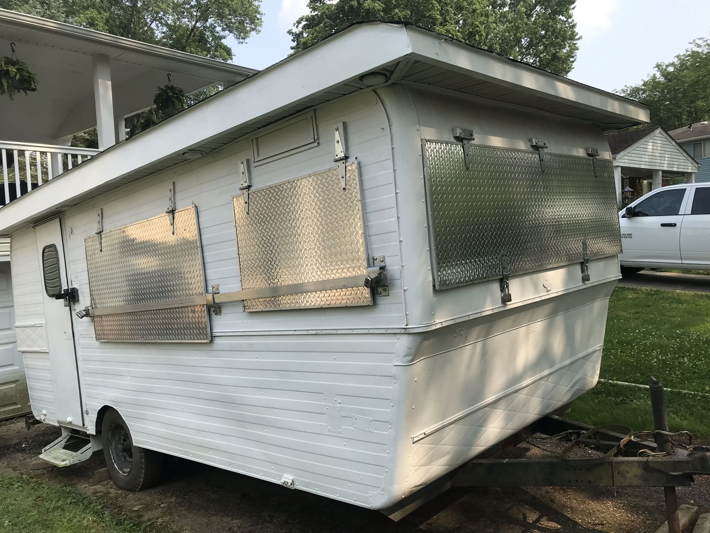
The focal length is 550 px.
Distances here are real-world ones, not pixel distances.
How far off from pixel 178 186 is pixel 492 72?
2.53 metres

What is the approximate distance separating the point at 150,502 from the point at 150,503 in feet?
0.07

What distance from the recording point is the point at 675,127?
4519 cm

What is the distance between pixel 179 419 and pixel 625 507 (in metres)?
3.42

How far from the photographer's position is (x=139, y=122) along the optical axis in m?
13.4

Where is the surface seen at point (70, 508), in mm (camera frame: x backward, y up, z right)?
(-4777, -2114, -2489)

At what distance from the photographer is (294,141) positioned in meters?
3.37

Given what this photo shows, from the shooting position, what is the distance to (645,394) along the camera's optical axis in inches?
223

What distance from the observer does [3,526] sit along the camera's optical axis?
4441 millimetres

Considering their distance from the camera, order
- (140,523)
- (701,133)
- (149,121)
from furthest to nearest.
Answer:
(701,133) → (149,121) → (140,523)

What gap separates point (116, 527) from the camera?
433 centimetres

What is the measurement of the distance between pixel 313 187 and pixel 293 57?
730 millimetres

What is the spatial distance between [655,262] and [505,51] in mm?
23741

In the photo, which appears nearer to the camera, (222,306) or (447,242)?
(447,242)

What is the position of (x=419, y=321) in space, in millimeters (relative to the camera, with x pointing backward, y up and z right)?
(-2848, -284, 338)

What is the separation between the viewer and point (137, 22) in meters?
26.7

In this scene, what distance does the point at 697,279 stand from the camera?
11.2 metres

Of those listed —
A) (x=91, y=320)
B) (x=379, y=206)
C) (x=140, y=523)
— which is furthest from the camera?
(x=91, y=320)

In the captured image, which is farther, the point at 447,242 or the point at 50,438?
the point at 50,438

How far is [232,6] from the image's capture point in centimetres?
2841

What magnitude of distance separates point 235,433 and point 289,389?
2.47 ft

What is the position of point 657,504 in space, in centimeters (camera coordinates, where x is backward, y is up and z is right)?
(-389, -169, 215)

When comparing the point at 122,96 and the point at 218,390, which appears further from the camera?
the point at 122,96
